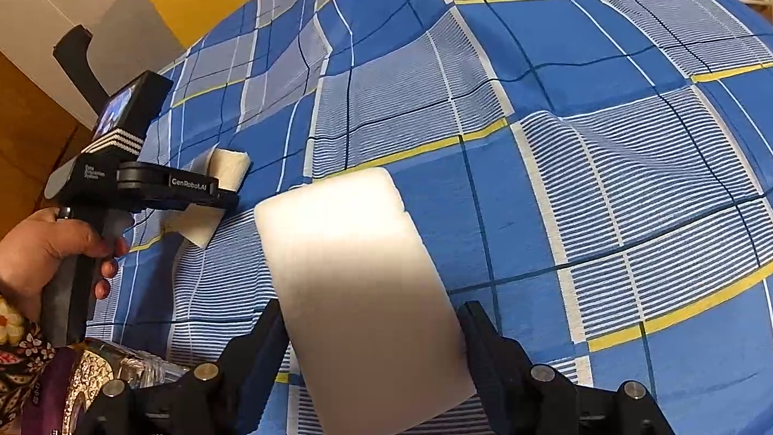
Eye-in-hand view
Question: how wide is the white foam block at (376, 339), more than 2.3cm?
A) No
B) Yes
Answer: B) Yes

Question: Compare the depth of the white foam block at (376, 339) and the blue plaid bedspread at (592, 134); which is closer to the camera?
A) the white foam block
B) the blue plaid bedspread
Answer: A) the white foam block

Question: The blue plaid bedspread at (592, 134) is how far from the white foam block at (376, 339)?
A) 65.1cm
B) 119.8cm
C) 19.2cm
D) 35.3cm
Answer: C) 19.2cm

